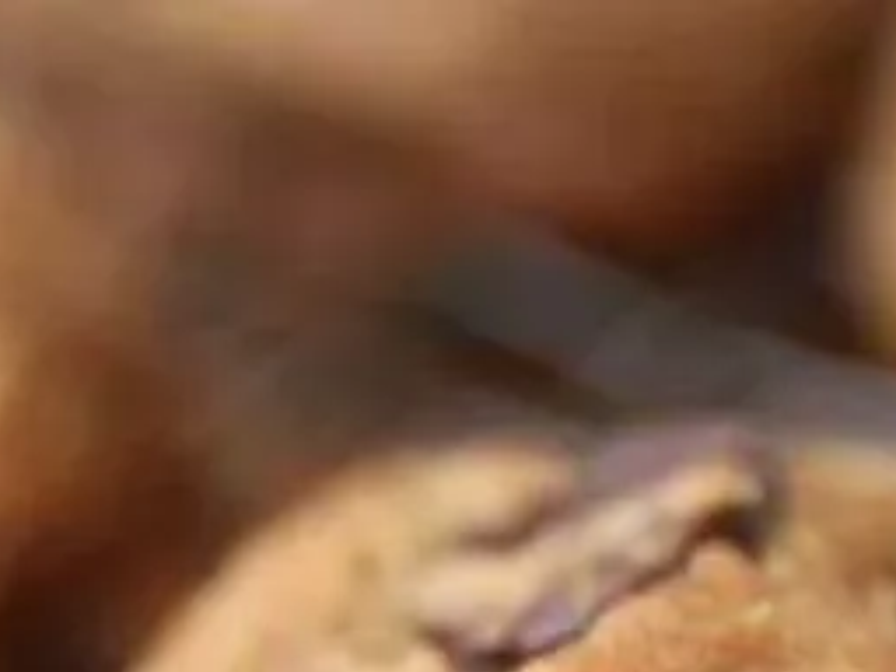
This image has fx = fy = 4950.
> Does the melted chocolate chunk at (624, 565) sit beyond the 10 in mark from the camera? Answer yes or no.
no
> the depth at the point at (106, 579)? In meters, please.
Approximately 0.197 m.
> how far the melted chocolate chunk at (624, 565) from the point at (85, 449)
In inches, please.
About 1.4 in apart.
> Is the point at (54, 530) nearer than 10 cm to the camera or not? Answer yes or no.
no
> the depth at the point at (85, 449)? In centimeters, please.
The camera is 19.4 cm from the point at (85, 449).
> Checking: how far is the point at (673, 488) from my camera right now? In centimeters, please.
It's roughly 17.1 cm from the lens.
